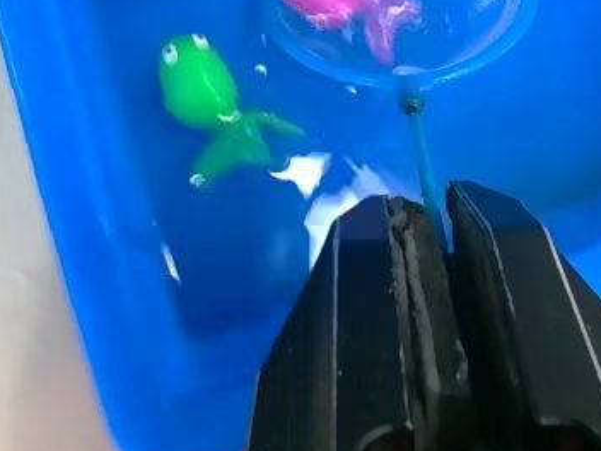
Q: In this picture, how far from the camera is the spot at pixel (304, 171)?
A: 0.170 m
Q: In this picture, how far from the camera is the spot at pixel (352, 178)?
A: 0.173 m
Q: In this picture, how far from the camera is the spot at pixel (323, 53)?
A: 0.176 m
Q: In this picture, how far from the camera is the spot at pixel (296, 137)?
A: 0.173 m
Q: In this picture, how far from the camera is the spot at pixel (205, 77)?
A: 0.159 m
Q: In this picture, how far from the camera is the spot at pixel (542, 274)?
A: 0.067 m
